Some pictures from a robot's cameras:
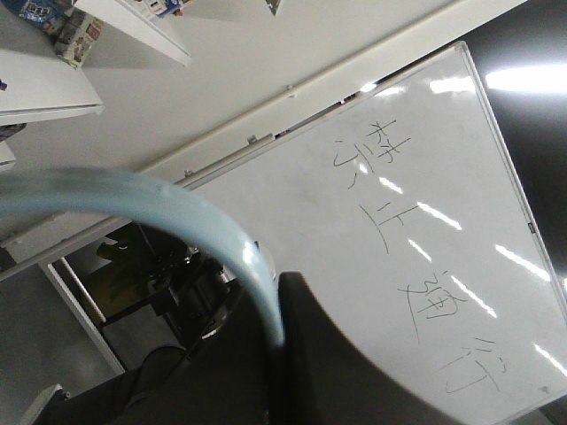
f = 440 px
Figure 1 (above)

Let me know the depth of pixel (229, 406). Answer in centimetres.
Approximately 6.1 centimetres.

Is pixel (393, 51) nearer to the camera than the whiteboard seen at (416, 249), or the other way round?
The whiteboard seen at (416, 249), I think.

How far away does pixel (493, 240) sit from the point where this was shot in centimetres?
Estimated at 119.3 centimetres.

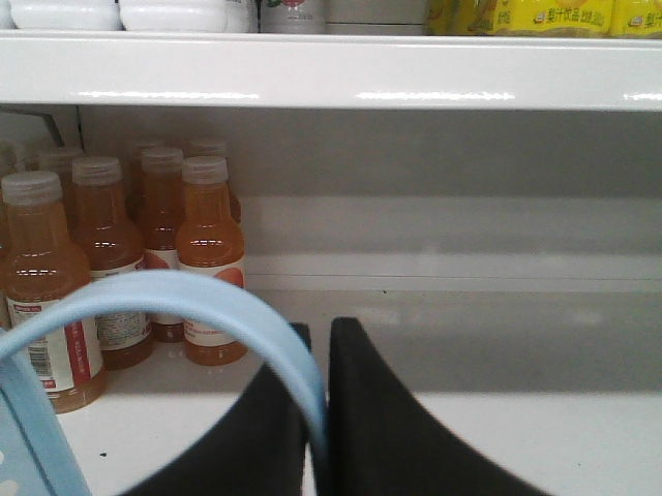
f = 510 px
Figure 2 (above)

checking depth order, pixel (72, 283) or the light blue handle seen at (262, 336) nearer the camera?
The light blue handle seen at (262, 336) is the nearer one.

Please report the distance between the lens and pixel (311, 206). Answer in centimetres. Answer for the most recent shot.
About 61.0 centimetres.

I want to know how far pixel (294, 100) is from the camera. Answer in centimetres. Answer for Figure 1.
It's 143.3 centimetres away.

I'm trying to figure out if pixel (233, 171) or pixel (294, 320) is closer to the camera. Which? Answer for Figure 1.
Pixel (294, 320) sits closer.

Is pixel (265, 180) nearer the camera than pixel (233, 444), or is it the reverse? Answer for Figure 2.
Pixel (233, 444) is in front.

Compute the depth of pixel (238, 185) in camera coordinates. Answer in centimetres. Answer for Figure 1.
About 116.9 centimetres from the camera.

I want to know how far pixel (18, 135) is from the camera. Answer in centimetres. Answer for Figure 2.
51.5 centimetres from the camera.

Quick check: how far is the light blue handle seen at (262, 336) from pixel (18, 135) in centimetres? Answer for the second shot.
Just about 52.3 centimetres.

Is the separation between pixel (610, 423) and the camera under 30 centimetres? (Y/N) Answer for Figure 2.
N.

